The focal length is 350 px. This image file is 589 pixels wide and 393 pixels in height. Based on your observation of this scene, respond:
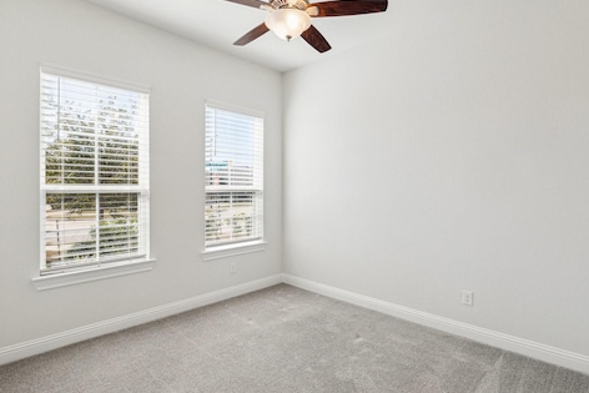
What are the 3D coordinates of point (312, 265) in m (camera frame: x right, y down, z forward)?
(0.22, 0.83, 4.31)

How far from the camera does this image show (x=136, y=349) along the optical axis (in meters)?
2.79

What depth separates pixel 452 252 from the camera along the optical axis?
3.12 metres

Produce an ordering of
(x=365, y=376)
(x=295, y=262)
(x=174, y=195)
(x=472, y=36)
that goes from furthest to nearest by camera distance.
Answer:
(x=295, y=262)
(x=174, y=195)
(x=472, y=36)
(x=365, y=376)

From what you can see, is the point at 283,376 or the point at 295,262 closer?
the point at 283,376

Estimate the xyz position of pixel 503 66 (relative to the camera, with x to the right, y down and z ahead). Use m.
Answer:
(1.67, -1.04, 2.75)

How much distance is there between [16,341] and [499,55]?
14.1 ft

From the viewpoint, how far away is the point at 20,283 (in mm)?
2599

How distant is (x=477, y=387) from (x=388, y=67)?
9.20 ft

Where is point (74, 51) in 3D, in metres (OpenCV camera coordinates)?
(-1.80, -1.18, 2.79)

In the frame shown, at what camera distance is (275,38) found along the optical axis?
3.49 m

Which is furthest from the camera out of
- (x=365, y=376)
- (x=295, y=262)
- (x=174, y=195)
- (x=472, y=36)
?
(x=295, y=262)

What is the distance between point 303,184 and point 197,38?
6.68ft

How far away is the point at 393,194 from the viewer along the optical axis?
351 cm

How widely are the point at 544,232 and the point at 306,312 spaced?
2.20 metres

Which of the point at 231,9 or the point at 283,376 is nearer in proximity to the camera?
the point at 283,376

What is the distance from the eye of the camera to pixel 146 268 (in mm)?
3309

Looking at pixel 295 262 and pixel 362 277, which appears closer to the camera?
pixel 362 277

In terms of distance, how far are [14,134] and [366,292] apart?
342cm

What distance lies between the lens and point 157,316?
340 centimetres

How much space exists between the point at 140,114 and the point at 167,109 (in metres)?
0.27

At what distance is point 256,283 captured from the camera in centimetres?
432

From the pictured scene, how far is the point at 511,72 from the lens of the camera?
2718mm
